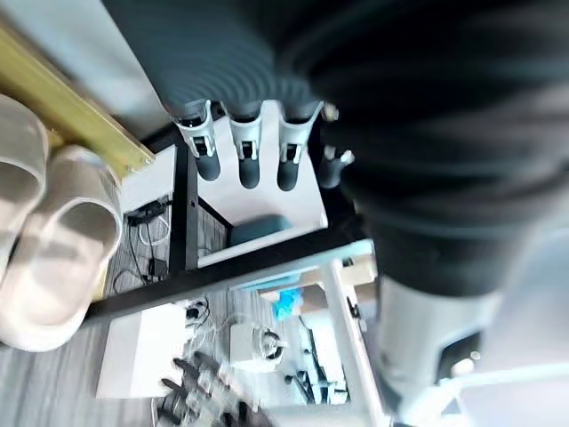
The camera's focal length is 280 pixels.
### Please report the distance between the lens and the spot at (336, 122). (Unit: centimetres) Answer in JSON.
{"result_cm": 6.6}

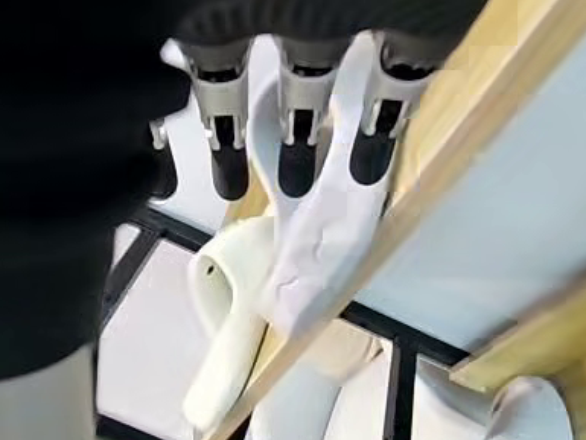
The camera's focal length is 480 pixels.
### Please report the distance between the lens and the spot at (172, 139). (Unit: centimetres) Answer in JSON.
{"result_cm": 53.3}

